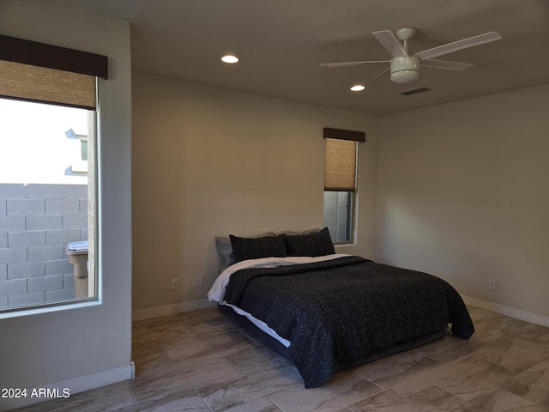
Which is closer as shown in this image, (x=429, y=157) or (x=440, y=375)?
(x=440, y=375)

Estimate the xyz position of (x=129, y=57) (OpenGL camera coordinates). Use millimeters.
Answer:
(-1019, 1043, -2428)

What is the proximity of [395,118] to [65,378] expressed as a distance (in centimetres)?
495

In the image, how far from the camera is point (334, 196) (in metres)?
5.17

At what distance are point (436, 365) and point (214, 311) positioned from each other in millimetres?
2282

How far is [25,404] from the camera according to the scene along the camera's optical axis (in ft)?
7.14

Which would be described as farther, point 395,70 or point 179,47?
point 179,47

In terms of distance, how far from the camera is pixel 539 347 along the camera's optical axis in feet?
10.4

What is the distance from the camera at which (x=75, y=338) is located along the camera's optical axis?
2.29m

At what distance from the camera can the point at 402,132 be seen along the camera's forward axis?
5.08 metres

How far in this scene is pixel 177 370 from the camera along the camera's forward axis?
2652mm

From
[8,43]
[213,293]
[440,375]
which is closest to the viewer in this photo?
[8,43]

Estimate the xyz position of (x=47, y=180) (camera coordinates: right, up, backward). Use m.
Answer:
(-1.54, 0.17, -2.36)

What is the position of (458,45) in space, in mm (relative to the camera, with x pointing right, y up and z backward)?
(1130, 988, -2129)

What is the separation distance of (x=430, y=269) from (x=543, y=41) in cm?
300

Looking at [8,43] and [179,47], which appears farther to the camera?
[179,47]

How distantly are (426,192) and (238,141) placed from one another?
8.80 ft

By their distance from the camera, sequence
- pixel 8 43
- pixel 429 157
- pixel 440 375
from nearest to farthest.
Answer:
pixel 8 43
pixel 440 375
pixel 429 157

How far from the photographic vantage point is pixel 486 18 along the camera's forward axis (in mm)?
2264

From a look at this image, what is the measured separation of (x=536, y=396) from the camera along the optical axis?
2.39m

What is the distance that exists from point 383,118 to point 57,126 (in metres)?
4.46

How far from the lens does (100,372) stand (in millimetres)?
2391

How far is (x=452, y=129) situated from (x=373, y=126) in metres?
1.22
